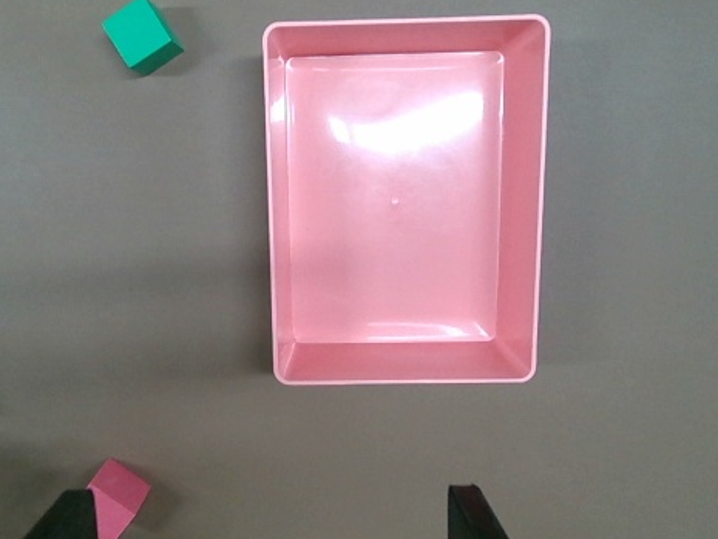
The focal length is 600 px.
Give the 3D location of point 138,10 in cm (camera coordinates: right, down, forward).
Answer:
(-20.5, -24.1, 54.1)

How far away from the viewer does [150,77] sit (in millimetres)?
597

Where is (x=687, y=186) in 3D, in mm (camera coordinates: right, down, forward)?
(336, -85, 637)

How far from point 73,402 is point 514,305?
492mm

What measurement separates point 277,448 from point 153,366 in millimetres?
167

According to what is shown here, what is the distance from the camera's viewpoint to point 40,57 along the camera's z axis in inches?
23.13

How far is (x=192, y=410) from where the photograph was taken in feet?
2.16

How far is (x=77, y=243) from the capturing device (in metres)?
0.62

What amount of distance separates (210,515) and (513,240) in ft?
1.50

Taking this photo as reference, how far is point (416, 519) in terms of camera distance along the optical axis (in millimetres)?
690

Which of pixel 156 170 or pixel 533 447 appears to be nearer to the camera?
pixel 156 170

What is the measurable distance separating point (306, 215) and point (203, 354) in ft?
0.63

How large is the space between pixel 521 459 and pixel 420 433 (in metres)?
0.12

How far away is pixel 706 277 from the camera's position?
0.65 metres

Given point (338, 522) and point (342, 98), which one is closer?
point (342, 98)

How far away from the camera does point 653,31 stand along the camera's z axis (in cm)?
61.0

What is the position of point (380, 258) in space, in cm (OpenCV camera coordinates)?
(2.2, -1.1, 63.8)

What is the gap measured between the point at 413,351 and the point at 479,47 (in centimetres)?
30.7

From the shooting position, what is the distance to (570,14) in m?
0.60

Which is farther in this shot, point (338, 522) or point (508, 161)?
point (338, 522)

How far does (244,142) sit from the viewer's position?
61.2 centimetres
